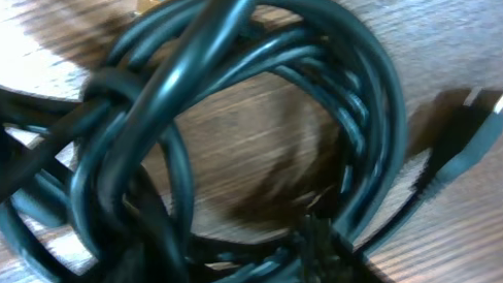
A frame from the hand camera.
### I want to know the distance between the gripper fingertips and the plug seen at x=477, y=124. In cm, please.
10.5 cm

